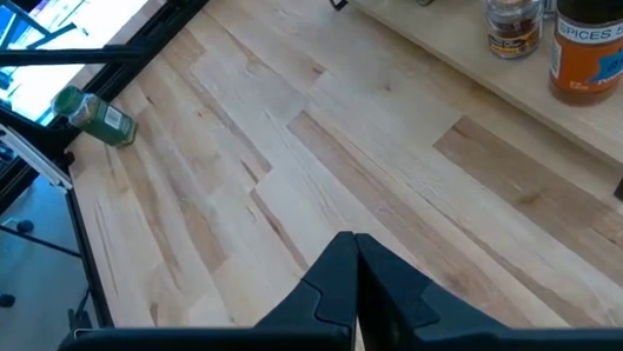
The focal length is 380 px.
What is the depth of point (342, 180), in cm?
40.1
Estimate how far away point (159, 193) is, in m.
0.522
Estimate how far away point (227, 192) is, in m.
0.466
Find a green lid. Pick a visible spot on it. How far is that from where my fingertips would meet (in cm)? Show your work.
Where the fingertips would meet: pixel (356, 247), depth ≈ 10.9 cm
Green lid: pixel (67, 100), depth ≈ 52.4 cm
Ahead = object depth - fingertip depth = 52.4 - 10.9 = 41.5 cm
Right of the fingertips ≈ -36.0 cm
Down from the fingertips ≈ -13.2 cm
Straight-line distance = sqrt(ahead^2 + right^2 + down^2) = sqrt(41.5^2 + (-36.0)^2 + (-13.2)^2) = 56.5 cm
